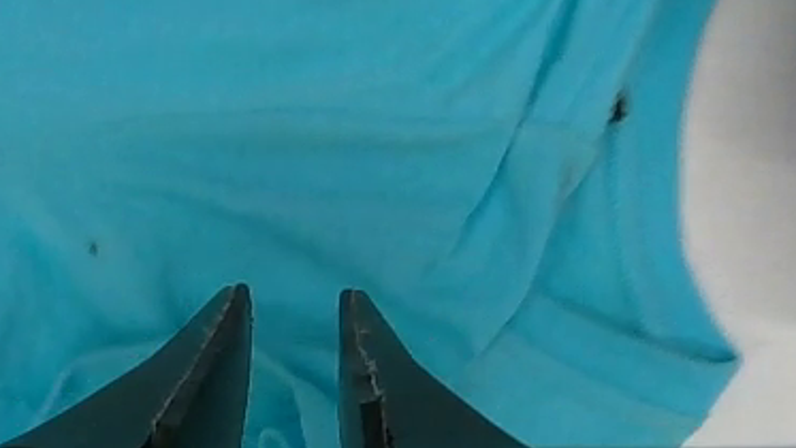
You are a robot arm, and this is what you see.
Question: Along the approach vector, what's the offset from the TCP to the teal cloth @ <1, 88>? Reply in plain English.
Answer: 110 millimetres ahead.

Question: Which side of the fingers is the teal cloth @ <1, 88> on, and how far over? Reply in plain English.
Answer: Maybe 95 millimetres to the left.

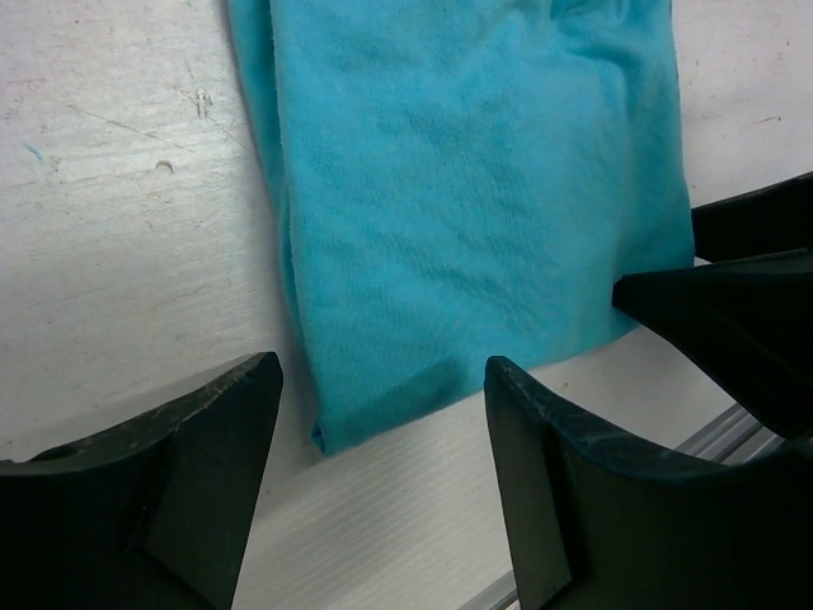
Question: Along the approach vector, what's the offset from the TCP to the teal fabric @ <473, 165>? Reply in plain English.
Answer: 54 millimetres ahead.

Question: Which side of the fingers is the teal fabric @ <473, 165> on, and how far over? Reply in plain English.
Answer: Maybe 29 millimetres to the right.

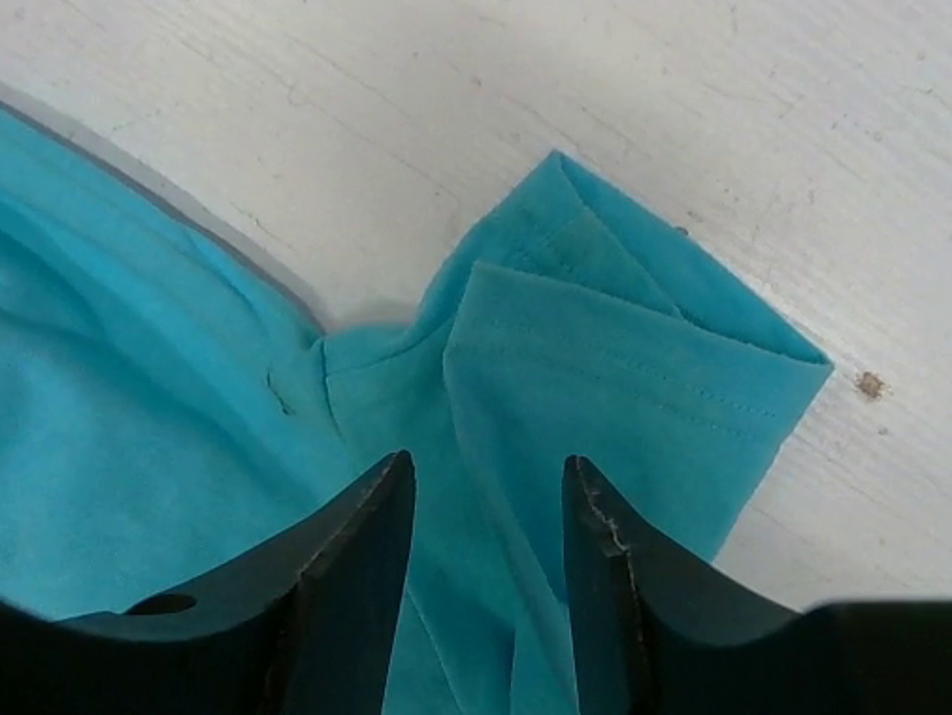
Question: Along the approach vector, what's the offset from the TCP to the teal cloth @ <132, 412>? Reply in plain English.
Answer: 19 millimetres ahead.

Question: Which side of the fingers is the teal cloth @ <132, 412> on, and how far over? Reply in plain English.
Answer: Maybe 81 millimetres to the left.

